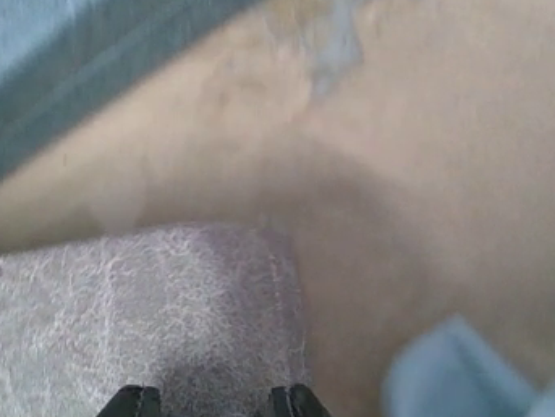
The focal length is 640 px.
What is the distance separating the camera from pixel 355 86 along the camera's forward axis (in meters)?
0.125

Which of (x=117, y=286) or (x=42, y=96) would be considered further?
(x=42, y=96)

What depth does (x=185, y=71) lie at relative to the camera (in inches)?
5.45

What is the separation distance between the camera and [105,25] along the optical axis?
0.378 ft

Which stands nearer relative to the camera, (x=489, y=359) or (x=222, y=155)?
(x=489, y=359)

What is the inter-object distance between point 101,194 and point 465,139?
0.079 meters

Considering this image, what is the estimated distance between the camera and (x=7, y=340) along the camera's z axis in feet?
0.350

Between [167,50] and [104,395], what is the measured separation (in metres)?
0.073

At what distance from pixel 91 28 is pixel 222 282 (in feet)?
0.180

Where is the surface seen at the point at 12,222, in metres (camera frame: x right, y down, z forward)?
(-0.067, 0.003, 0.154)

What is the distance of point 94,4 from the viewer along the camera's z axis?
10.9 centimetres

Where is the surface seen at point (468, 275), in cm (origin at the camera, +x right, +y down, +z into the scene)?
(3.3, 1.2, 11.5)

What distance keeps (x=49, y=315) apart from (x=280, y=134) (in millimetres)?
57

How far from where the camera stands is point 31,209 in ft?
0.497

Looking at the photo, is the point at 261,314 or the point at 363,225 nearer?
the point at 261,314

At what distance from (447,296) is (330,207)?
27mm

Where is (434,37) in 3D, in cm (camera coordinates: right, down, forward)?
(2.9, -3.2, 12.0)

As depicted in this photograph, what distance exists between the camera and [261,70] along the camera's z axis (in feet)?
0.433

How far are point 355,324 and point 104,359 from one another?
47 millimetres

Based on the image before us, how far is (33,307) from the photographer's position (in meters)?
0.105

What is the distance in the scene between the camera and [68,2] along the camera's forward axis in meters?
0.109
